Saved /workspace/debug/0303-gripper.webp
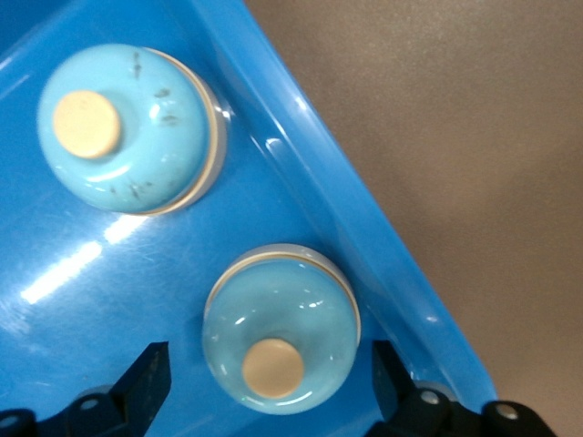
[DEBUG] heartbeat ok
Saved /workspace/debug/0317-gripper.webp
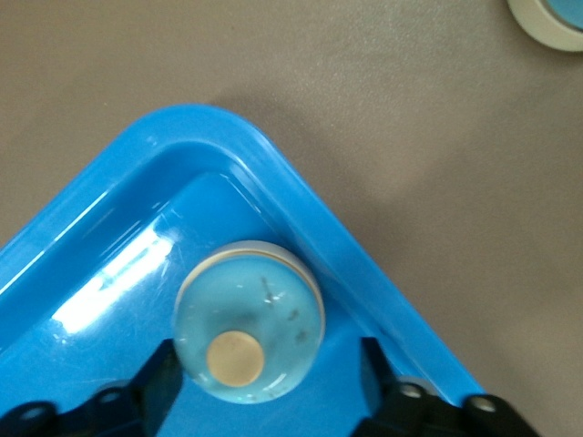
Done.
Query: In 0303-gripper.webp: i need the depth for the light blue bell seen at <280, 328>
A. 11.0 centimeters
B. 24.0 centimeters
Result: A
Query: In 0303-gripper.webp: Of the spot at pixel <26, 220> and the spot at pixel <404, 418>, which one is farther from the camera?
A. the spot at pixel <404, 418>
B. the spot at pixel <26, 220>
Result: B
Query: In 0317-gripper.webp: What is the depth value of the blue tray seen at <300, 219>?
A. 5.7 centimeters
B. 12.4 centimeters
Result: B
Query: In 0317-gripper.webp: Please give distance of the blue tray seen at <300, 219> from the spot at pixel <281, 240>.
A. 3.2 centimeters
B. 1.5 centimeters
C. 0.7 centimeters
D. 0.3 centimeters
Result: A
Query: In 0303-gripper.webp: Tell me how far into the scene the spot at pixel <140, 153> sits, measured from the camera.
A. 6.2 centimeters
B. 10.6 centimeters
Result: B
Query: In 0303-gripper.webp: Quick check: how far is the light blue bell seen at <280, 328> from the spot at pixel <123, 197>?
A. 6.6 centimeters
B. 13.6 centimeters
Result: A
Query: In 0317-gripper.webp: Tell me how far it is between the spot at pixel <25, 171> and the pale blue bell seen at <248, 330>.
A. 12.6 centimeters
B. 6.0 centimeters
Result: A
